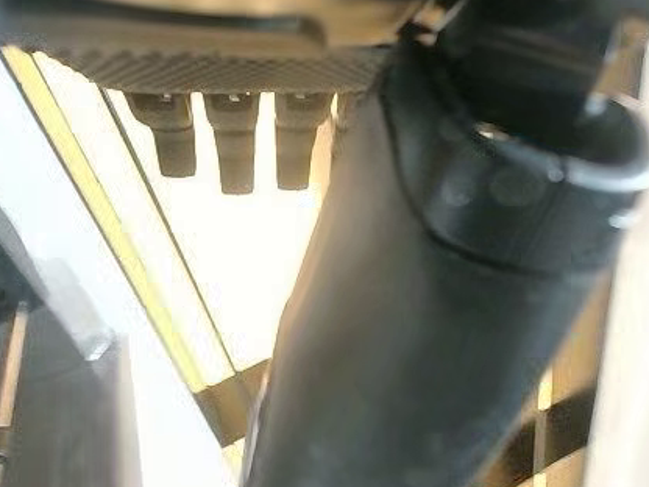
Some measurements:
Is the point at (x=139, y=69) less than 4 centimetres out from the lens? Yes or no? No
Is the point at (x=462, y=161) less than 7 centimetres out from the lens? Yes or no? Yes
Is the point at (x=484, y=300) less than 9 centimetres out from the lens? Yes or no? Yes
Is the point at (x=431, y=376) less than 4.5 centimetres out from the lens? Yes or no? No
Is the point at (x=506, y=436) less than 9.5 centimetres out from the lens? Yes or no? Yes
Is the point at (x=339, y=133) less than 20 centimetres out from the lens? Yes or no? Yes
